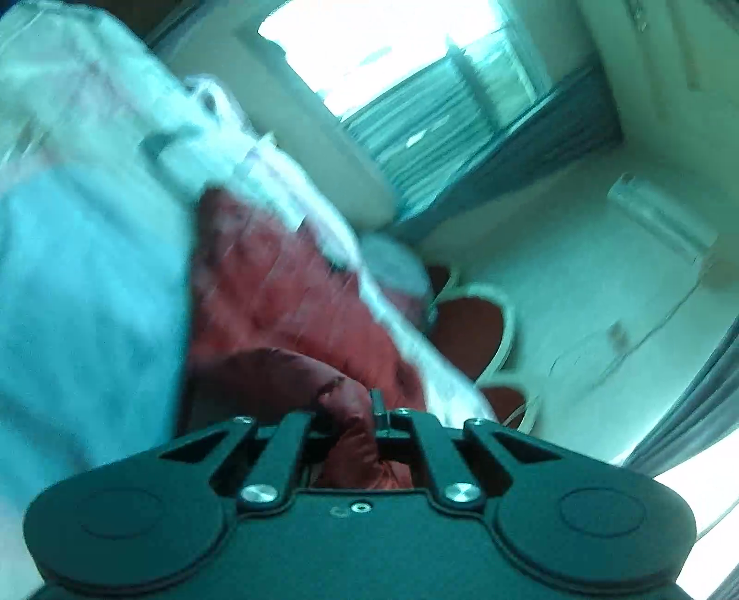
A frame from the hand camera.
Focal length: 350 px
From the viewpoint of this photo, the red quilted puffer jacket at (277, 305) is 31.6 cm away.
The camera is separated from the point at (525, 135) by 156.0 cm.
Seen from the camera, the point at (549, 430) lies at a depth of 119.1 cm.
